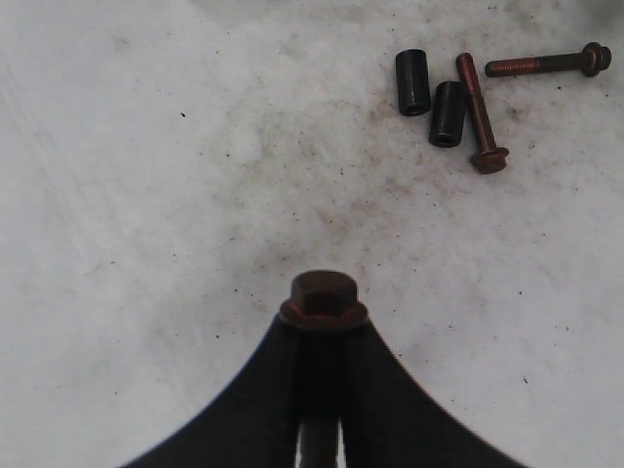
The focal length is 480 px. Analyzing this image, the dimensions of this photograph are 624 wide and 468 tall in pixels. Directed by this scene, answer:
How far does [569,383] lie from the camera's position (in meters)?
0.260

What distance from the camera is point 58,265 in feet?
0.789

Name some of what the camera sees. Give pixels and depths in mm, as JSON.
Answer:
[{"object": "bolt", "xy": [324, 296], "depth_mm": 108}]

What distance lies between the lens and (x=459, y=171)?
0.914 feet

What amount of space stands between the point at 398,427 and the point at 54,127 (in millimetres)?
248

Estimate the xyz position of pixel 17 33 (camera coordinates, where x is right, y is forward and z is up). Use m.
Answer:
(-0.160, 0.263, 0.097)

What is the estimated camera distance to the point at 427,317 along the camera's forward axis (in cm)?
25.8

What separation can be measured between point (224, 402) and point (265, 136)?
0.205 meters

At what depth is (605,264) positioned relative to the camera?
0.277m

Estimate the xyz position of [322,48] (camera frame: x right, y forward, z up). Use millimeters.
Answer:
(6, 284, 97)

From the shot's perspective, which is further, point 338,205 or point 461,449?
point 338,205

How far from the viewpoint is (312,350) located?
104 mm

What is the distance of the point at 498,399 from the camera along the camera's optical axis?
25.4cm

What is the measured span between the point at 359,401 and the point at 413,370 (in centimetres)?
17.8

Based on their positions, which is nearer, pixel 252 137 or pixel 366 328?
pixel 366 328

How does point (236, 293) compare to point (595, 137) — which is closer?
point (236, 293)

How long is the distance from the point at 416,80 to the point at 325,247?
0.350 ft

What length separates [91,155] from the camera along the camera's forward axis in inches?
10.01
